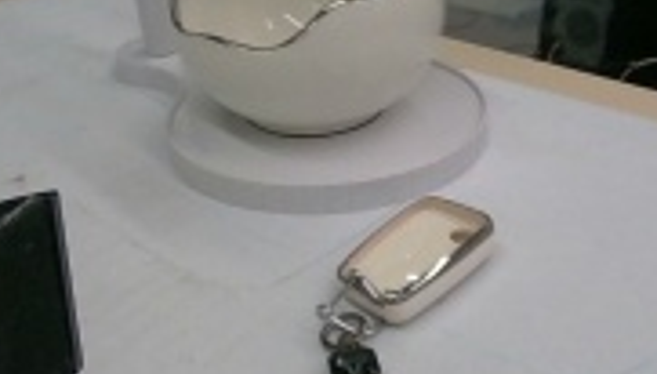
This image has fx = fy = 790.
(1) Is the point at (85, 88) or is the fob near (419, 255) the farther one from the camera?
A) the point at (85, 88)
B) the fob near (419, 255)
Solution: A) the point at (85, 88)
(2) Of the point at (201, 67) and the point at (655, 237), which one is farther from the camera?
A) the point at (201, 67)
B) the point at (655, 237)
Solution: A) the point at (201, 67)
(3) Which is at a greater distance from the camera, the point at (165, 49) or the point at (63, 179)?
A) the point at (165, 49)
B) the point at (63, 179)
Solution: A) the point at (165, 49)
